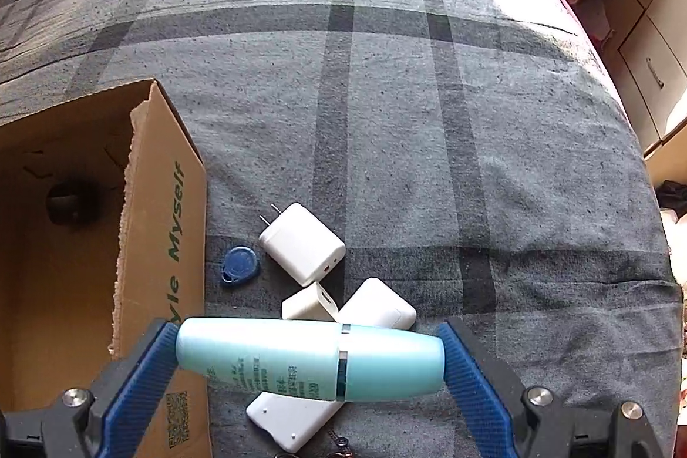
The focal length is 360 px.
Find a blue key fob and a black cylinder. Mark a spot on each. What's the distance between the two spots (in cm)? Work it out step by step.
Blue key fob: at (239, 263), depth ≈ 26.3 cm
Black cylinder: at (71, 204), depth ≈ 26.1 cm
Difference across the image ≈ 15.8 cm
Depth difference = 26.3 - 26.1 = 0.2 cm
Distance = sqrt(difference across the image^2 + depth difference^2) = sqrt(15.8^2 + 0.2^2) = 15.8 cm
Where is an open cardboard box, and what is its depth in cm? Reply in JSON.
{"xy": [162, 227], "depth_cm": 19.6}
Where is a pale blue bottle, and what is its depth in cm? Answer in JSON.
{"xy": [309, 362], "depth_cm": 10.1}
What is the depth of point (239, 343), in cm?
10.5
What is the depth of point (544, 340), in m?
0.225
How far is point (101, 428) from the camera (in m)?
0.061
